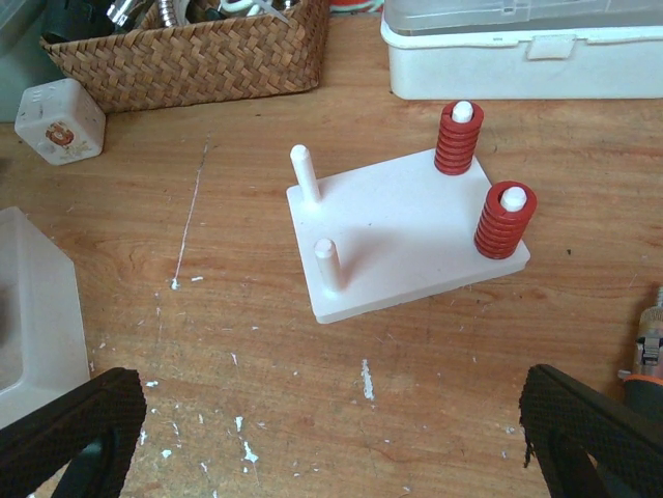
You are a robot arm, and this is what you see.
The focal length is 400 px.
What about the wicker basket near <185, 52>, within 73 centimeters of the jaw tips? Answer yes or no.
Yes.
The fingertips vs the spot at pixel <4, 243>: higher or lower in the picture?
Lower.
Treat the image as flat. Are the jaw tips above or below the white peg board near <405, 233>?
Below.
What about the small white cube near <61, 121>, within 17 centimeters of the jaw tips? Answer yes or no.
No.
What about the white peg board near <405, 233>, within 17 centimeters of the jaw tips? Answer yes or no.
No.
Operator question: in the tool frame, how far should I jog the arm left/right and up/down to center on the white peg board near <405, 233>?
5.4 centimeters right, then 5.7 centimeters down.
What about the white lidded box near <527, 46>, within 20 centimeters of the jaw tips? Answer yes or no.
No.
